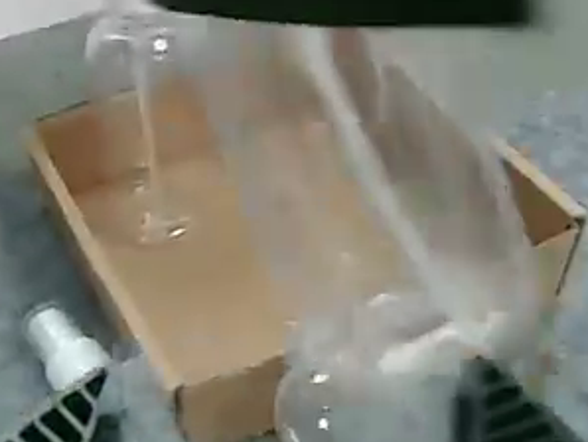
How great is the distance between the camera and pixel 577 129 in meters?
0.389

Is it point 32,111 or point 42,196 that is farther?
point 32,111

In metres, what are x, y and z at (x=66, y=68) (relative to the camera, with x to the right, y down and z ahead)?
(-0.111, -0.075, 0.428)

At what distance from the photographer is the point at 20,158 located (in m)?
0.382

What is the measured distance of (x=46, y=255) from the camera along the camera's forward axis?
341mm

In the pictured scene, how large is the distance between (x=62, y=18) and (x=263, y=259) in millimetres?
223

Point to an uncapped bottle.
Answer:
(393, 437)

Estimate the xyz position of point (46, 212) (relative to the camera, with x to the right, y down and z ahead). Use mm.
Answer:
(-102, -4, 358)

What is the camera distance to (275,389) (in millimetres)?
276

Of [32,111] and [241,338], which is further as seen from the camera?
[32,111]

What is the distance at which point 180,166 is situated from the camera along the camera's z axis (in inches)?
14.66

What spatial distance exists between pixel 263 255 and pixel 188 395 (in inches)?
3.57

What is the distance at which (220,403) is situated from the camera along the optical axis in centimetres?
26.7

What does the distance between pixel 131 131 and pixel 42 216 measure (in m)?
0.051

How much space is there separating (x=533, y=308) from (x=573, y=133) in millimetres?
98

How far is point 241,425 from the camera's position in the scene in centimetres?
28.0

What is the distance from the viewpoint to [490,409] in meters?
0.118

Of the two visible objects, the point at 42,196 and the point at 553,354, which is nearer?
the point at 553,354
